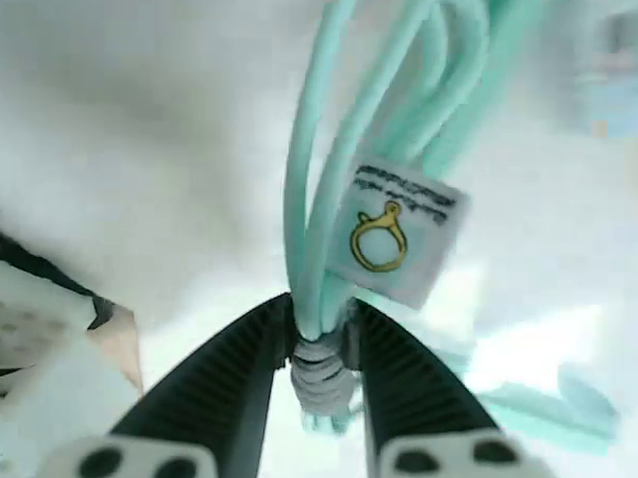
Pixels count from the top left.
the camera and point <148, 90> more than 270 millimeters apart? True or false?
False.
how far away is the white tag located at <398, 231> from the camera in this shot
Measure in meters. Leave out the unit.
0.118
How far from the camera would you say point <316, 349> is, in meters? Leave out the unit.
0.128
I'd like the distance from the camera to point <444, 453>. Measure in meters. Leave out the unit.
0.077
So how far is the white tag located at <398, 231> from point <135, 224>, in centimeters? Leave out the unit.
10.5
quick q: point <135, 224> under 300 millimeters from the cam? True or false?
True.
